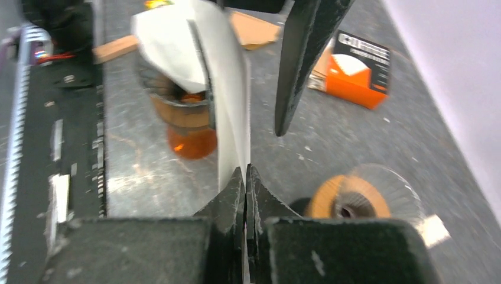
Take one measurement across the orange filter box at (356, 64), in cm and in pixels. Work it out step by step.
Physical span ≈ 13.7 cm
Endpoints: (344, 99), (365, 40)
Span in pixels = √((365 - 344)² + (99 - 40)²) = 63 px
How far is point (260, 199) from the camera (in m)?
0.093
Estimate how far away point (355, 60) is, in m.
0.520
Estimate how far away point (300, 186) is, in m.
0.454
